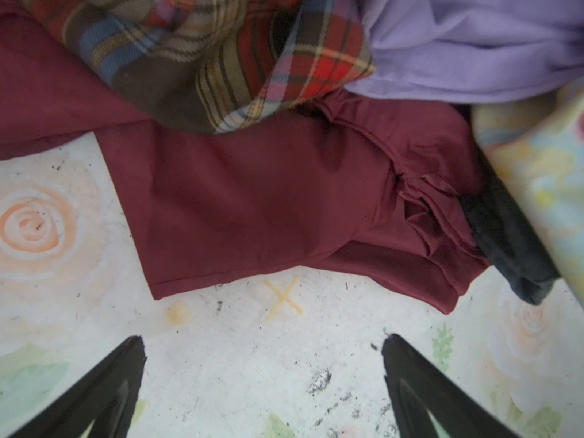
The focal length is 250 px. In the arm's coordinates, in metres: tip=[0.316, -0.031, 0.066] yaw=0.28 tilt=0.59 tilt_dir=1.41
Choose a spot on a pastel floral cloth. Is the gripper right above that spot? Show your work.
Pastel floral cloth: pixel (549, 139)
Spot straight below the gripper: (237, 308)
Error right in the picture ≈ 0.113 m
Error up in the picture ≈ 0.077 m
Picture right, in the arm's axes = (cos(yaw), sin(yaw)) = (cos(0.28), sin(0.28)) = (0.961, 0.276)
Picture up, in the arm's axes = (-sin(yaw), cos(yaw)) = (-0.276, 0.961)
Move = error right · picture right + error up · picture up = 0.113 · (0.961, 0.276) + 0.077 · (-0.276, 0.961) = (0.087, 0.105) m
New position = tip + move = (0.316, -0.031) + (0.087, 0.105) = (0.403, 0.074) m
Distance to move = √(0.087² + 0.105²) = 0.136 m
Lined up (within 0.02 m)? 0.136 ≥ 0.02, so no
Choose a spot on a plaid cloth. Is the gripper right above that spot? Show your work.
Plaid cloth: pixel (211, 64)
Spot straight below the gripper: (237, 308)
Error right in the picture ≈ -0.019 m
Error up in the picture ≈ 0.112 m
Picture right, in the arm's axes = (cos(yaw), sin(yaw)) = (cos(0.28), sin(0.28)) = (0.961, 0.276)
Picture up, in the arm's axes = (-sin(yaw), cos(yaw)) = (-0.276, 0.961)
Move = error right · picture right + error up · picture up = -0.019 · (0.961, 0.276) + 0.112 · (-0.276, 0.961) = (-0.049, 0.102) m
New position = tip + move = (0.316, -0.031) + (-0.049, 0.102) = (0.267, 0.071) m
Distance to move = √((-0.049)² + 0.102²) = 0.113 m
Lined up (within 0.02 m)? 0.113 ≥ 0.02, so no
